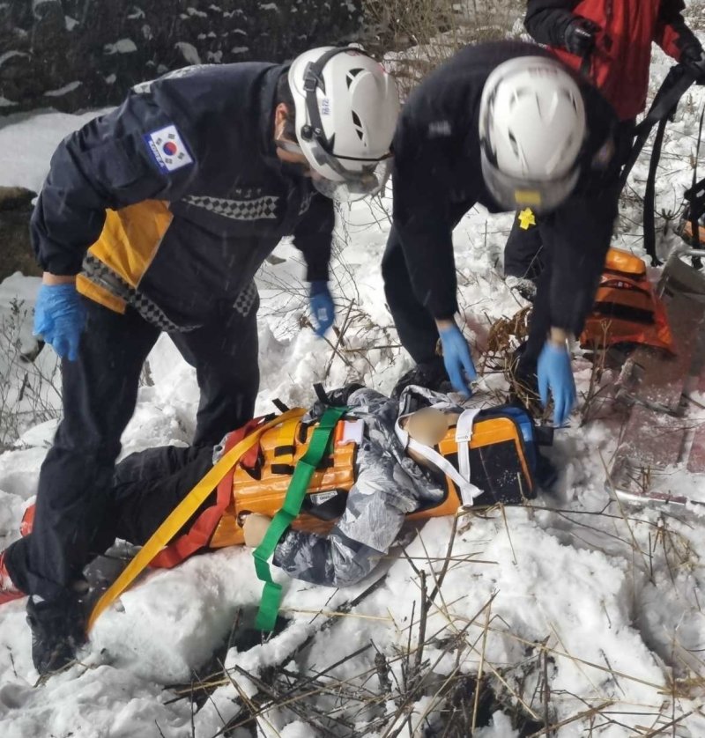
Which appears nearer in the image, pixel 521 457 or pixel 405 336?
pixel 521 457

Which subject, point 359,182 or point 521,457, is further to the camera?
point 521,457

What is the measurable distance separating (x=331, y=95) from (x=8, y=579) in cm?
191

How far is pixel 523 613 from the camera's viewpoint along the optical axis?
1.76 m

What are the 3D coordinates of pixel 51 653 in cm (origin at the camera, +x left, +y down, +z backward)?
(95, 90, -195)

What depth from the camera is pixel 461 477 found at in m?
2.00

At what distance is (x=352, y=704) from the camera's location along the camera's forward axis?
1686 mm

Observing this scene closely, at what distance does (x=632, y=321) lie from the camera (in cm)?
257

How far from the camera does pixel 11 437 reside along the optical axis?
11.5 ft

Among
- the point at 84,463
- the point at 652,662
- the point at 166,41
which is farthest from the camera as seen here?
the point at 166,41

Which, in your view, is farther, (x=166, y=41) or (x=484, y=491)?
(x=166, y=41)

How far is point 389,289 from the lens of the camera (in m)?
2.52

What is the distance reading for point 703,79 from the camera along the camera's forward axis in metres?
2.60

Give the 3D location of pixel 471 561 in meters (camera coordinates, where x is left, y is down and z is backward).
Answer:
(-0.34, 0.55, -1.77)

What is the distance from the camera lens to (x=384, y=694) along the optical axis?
1651mm

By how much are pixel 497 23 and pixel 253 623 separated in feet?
18.3

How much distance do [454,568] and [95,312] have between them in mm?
1327

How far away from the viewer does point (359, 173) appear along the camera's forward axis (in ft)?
5.39

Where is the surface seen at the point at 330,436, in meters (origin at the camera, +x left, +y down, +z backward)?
(0.07, 0.23, -2.13)

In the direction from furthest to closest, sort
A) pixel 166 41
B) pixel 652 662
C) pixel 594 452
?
1. pixel 166 41
2. pixel 594 452
3. pixel 652 662

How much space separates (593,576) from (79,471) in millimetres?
1590

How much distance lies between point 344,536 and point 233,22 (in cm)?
647

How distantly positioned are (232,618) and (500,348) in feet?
5.15
